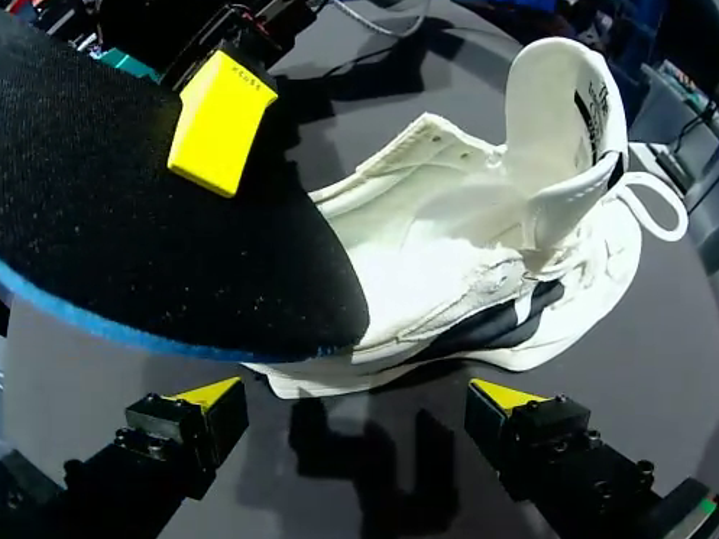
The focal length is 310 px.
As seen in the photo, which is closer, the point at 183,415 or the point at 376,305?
the point at 183,415

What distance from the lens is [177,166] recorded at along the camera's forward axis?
0.062m

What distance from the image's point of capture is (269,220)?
0.086m

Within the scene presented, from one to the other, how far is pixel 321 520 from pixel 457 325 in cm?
15.2

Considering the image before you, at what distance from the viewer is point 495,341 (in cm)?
14.3

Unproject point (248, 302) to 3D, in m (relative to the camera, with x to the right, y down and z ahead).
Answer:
(-0.024, 0.007, 0.064)

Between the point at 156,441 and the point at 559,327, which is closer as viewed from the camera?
the point at 156,441

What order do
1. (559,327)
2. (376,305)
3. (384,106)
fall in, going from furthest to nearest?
(384,106)
(559,327)
(376,305)

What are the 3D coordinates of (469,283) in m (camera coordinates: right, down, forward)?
(0.033, 0.004, 0.089)

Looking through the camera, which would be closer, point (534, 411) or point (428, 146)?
point (534, 411)

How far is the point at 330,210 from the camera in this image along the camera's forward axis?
0.444 feet

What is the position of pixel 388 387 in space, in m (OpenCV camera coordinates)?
(0.018, 0.073, 0.179)

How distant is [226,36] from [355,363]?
14.9cm

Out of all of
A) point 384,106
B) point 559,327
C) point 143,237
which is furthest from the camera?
point 384,106

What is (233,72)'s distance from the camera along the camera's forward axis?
0.233 feet

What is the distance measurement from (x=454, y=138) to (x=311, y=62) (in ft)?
1.300

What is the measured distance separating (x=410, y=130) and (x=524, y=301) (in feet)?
0.293

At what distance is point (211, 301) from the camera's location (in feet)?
0.182

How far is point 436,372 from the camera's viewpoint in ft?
0.593

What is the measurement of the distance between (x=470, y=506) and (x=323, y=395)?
0.120m

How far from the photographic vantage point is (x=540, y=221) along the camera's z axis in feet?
0.264

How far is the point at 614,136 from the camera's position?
5.0cm

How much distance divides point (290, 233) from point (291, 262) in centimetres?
1.1
